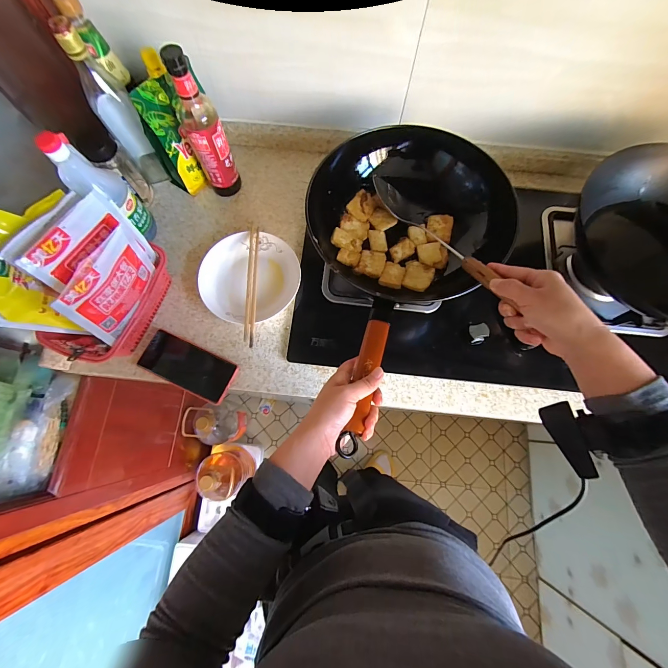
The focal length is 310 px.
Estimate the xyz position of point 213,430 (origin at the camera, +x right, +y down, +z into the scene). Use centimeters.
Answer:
(-38.8, 30.9, 100.5)

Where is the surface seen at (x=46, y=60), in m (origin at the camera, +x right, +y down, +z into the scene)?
(-0.473, -0.451, 0.516)

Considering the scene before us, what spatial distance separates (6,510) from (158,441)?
41.0cm

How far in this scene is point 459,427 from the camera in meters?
1.247

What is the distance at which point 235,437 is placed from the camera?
3.795 feet

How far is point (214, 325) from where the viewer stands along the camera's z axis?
0.572 m

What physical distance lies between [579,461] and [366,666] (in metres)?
0.262

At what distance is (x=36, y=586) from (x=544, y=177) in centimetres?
126.1

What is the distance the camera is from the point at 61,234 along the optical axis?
0.404 m

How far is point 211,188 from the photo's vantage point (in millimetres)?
648

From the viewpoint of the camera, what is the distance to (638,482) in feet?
0.882

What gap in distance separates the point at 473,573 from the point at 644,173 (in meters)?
0.673

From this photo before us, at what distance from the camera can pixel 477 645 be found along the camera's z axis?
206 mm

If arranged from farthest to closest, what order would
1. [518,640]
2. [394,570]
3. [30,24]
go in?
1. [30,24]
2. [394,570]
3. [518,640]

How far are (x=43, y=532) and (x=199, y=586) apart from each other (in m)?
0.487

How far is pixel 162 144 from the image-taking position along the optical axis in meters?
0.543

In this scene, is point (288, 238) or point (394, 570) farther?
point (288, 238)

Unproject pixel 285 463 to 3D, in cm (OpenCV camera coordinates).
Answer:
(-4.8, 13.0, 31.2)

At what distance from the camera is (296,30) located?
1.778ft

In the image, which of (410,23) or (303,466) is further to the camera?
(410,23)

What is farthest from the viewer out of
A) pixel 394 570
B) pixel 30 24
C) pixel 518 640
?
pixel 30 24

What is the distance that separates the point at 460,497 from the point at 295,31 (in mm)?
1425
